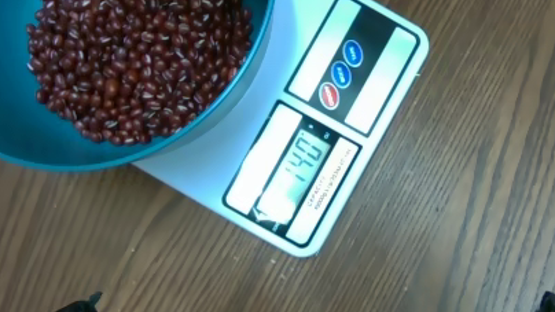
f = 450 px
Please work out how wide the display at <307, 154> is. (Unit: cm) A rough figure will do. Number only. 2
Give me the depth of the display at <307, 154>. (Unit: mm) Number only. 254
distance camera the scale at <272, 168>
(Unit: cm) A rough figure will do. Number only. 25
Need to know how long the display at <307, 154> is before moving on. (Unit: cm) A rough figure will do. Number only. 5
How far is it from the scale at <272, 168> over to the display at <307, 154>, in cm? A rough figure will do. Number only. 2
